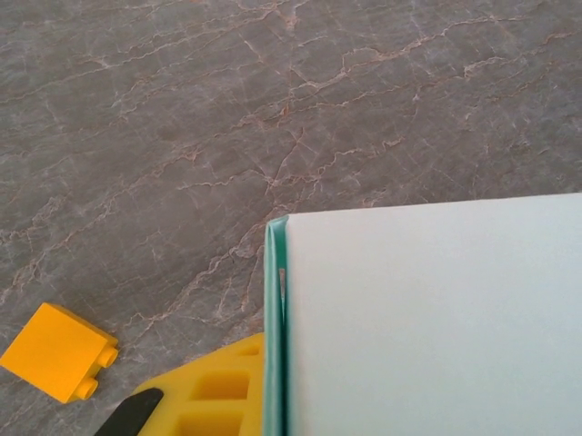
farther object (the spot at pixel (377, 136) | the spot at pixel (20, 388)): The spot at pixel (377, 136)
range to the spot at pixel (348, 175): 0.229 metres
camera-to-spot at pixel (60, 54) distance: 0.243 metres
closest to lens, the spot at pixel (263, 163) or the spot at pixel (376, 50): The spot at pixel (263, 163)
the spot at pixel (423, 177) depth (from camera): 0.233 metres
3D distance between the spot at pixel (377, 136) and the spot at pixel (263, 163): 0.080 metres
